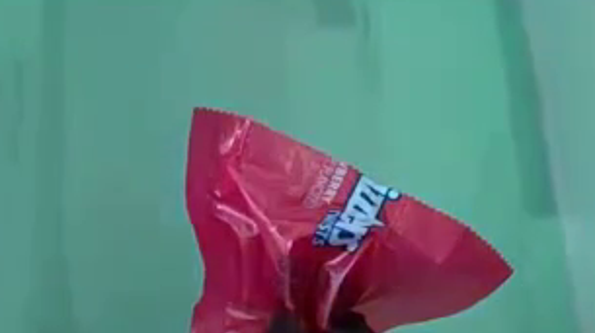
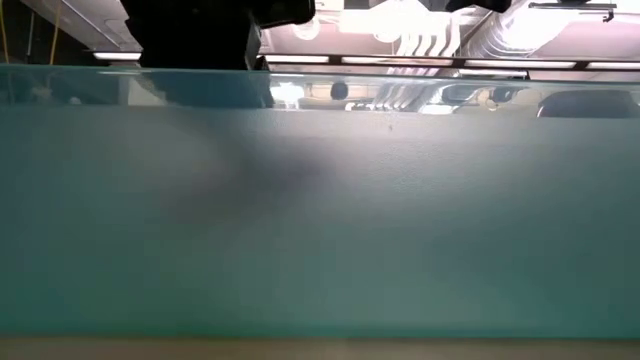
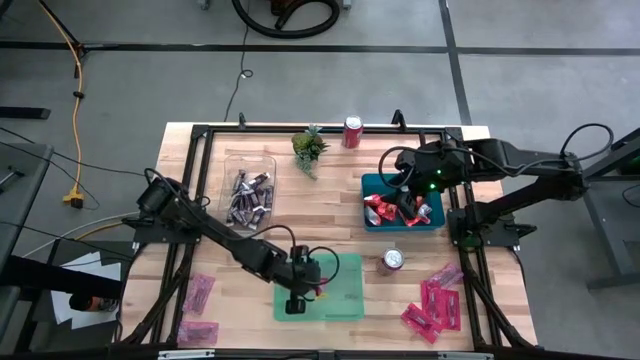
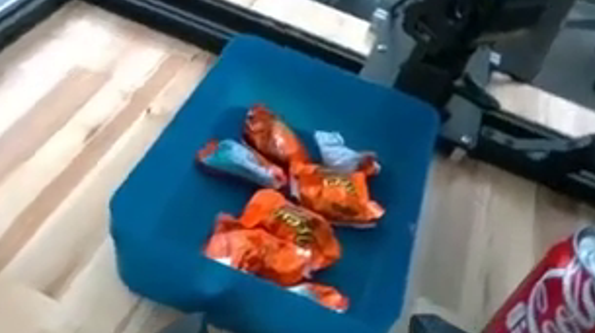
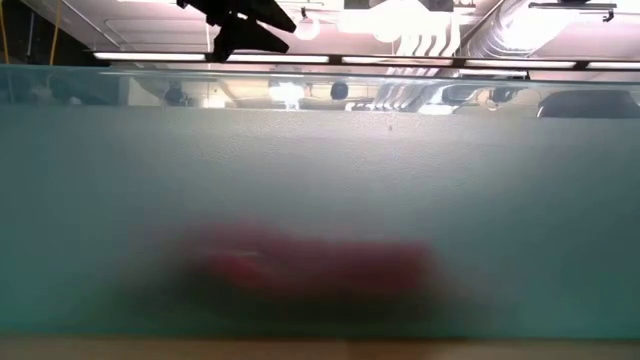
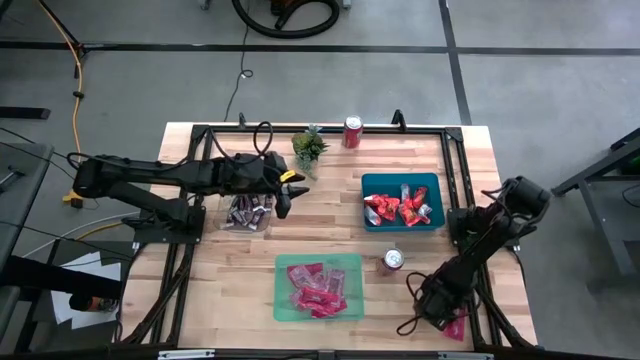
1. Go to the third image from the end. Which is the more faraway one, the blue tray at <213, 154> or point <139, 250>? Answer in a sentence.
Measured from the camera, the farther of the blue tray at <213, 154> and point <139, 250> is the blue tray at <213, 154>.
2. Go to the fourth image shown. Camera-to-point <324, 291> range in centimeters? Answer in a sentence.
The range from the camera to point <324, 291> is 42.6cm.
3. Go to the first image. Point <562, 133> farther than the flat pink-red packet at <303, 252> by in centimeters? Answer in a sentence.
Seen from the camera, point <562, 133> lies further off than the flat pink-red packet at <303, 252> by about 9.1cm.
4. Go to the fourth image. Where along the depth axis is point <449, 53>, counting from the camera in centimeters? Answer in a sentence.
Point <449, 53> has a depth from the camera of 58.1cm.
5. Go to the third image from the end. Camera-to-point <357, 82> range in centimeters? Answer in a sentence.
Relative to the camera, point <357, 82> sits at a depth of 55.5cm.
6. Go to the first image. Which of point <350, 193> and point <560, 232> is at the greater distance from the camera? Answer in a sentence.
Between point <350, 193> and point <560, 232>, the object deeper in the scene is point <560, 232>.
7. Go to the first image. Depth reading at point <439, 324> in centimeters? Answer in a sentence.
Looking through the camera, point <439, 324> is about 16.6cm away.
